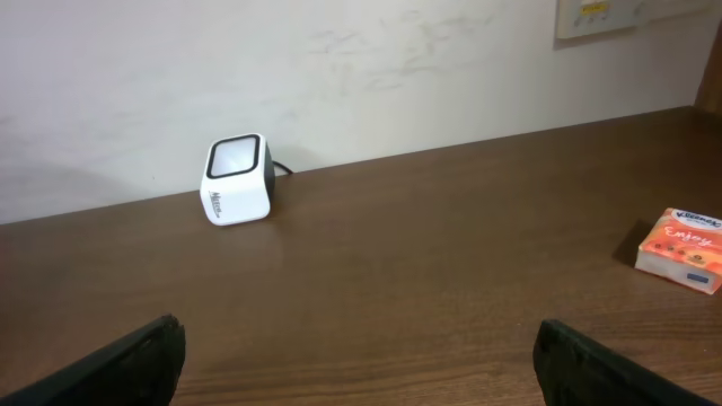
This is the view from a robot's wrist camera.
1. Along the tool's pointing axis, how far past the tip is the red packet?
A) 39.3 centimetres B) 18.3 centimetres C) 8.5 centimetres
B)
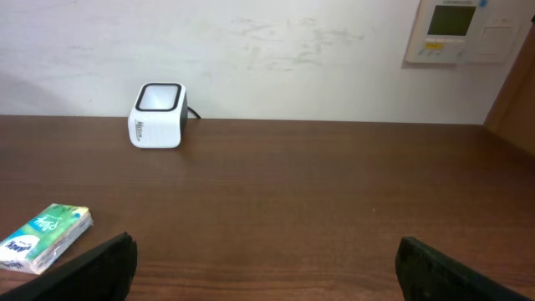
2. Along the tool's pointing axis, how far past the tip is the green packet?
A) 12.4 centimetres B) 44.7 centimetres C) 23.5 centimetres D) 84.9 centimetres
A)
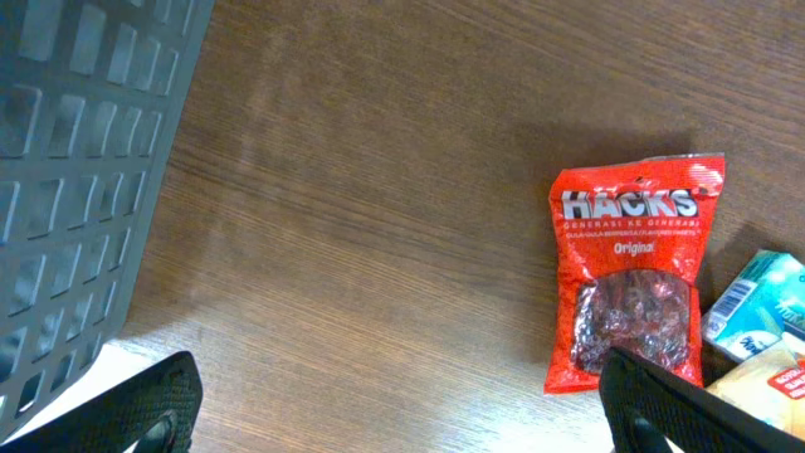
3. Along the tool's pointing axis, how far past the tip is the green packet?
A) 51.6 centimetres B) 15.1 centimetres C) 8.1 centimetres D) 27.9 centimetres
B)
